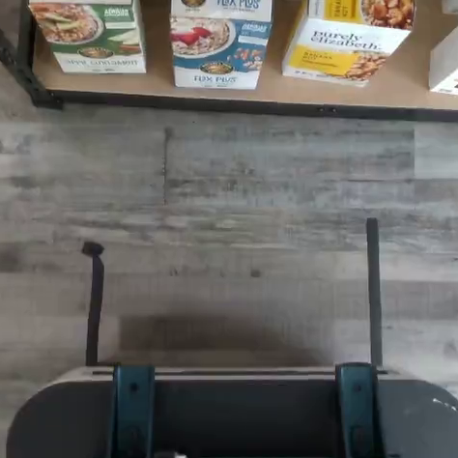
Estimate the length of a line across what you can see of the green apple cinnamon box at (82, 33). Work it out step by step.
True size: about 12.9 cm
Endpoints: (42, 33), (143, 33)
Apparent size = 143 - 42 = 101 px
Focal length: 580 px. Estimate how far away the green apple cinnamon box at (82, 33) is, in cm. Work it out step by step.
Depth = focal length * true size / apparent size = 580 * 12.9 / 101 = 74.1 cm
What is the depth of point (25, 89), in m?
0.885
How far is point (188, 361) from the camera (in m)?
0.948
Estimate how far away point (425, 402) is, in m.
0.638
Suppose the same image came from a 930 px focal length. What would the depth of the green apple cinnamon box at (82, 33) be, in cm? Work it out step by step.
Depth = focal length * true size / apparent size = 930 * 12.9 / 101 = 118.8 cm
